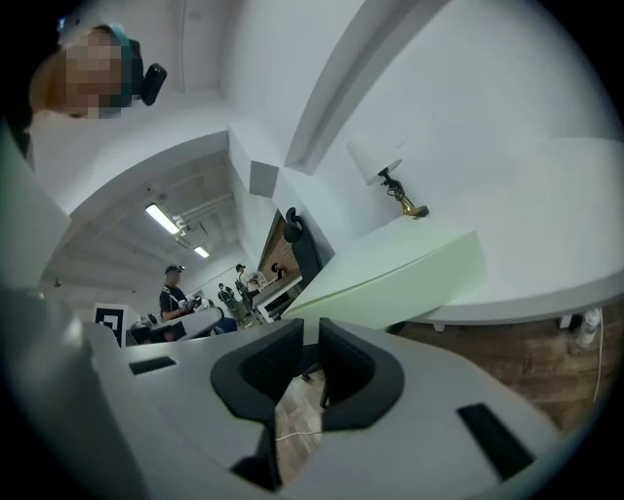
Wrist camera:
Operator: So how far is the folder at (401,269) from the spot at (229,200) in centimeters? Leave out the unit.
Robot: 359.4
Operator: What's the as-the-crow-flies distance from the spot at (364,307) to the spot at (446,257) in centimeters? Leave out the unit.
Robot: 9.3
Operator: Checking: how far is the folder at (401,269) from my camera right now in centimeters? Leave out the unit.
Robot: 12.3
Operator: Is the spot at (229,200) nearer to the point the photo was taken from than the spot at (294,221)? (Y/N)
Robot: N.
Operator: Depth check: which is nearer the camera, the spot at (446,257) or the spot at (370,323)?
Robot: spot at (446,257)
